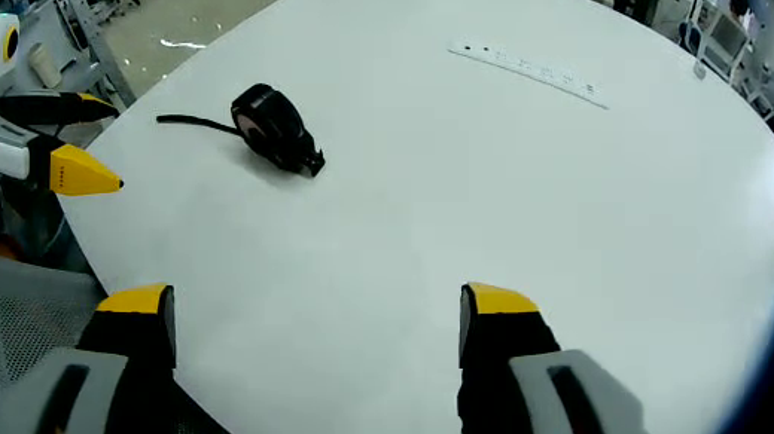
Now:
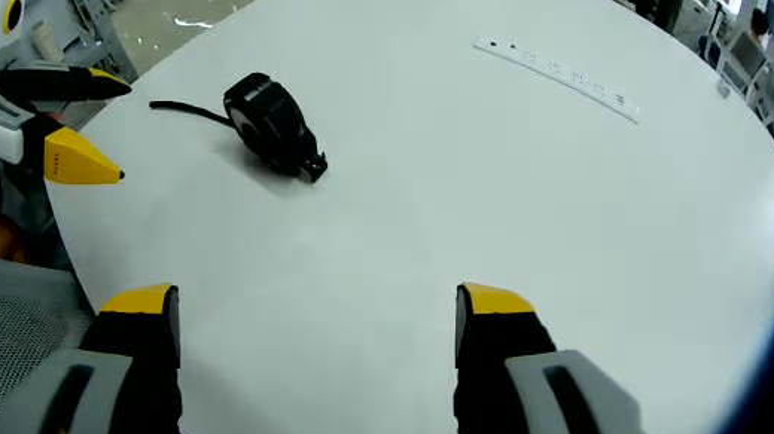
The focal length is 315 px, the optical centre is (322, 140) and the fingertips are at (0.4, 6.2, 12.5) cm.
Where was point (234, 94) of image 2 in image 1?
[241, 102]
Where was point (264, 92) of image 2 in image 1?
[267, 100]
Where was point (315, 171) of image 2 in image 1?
[314, 167]
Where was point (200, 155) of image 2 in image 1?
[208, 161]
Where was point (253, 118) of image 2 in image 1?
[259, 121]
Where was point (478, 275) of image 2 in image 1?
[477, 272]
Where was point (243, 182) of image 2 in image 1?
[250, 182]
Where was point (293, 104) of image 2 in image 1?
[293, 110]
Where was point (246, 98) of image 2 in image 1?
[252, 105]
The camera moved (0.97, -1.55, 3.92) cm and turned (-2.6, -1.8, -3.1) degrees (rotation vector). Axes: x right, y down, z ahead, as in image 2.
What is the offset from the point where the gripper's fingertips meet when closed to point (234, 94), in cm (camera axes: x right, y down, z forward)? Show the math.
Match in image 1: (241, 102)
Lens distortion: small
Corrected for the turn = (241, 102) rotated by (2.6, 1.8, 3.1) degrees = (254, 84)
Parallax in x = 254 − 234 = 20 px
Pixels from centre = 254 − 322 = -68 px
Depth = (focal length × move right − pixels from centre × move ahead) / parallax = (315 × 0.97 − (-68) × 3.92) / 20 = (305.55 − (-266.56)) / 20 = 572.11 / 20 = 28.6 cm
Right of the camera ≈ -8.2 cm
Down from the camera ≈ -4.3 cm
From the fingertips = (right, down, depth) − fingertips = (-8.2, -4.3, 28.6) − (0.4, 6.2, 12.5) = (-8.6, -10.5, 16.1) cm
Would the fingertips close on that exact spot? no
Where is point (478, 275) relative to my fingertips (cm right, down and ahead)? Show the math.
Match in image 1: (477, 272)
Lens distortion: too large to triangulate
Estimated depth ≈ 22.0 cm
Right of the camera ≈ 12.9 cm
Down from the camera ≈ 11.2 cm
From the fingertips = (right, down, depth) − fingertips = (12.9, 11.2, 22.0) − (0.4, 6.2, 12.5) = (12.5, 5.0, 9.5) cm
Would the fingertips close on that exact spot? no
